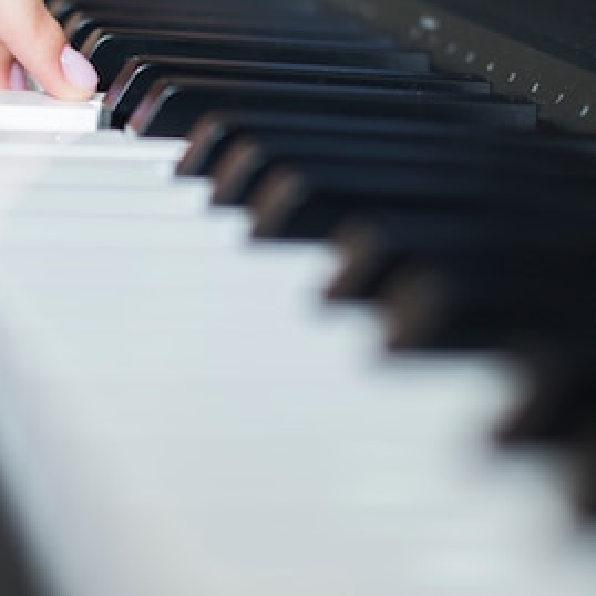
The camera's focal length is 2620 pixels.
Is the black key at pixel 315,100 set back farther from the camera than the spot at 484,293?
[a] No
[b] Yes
[b] Yes
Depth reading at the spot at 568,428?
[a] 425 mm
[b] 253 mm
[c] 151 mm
[a] 425 mm
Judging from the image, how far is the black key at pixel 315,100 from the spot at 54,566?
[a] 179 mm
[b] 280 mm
[a] 179 mm
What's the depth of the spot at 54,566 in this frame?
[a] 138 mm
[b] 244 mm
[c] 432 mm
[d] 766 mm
[c] 432 mm
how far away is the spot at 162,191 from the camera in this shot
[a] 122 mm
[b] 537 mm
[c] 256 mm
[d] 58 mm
[b] 537 mm
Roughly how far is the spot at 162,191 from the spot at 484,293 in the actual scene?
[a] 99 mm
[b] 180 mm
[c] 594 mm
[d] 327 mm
[a] 99 mm
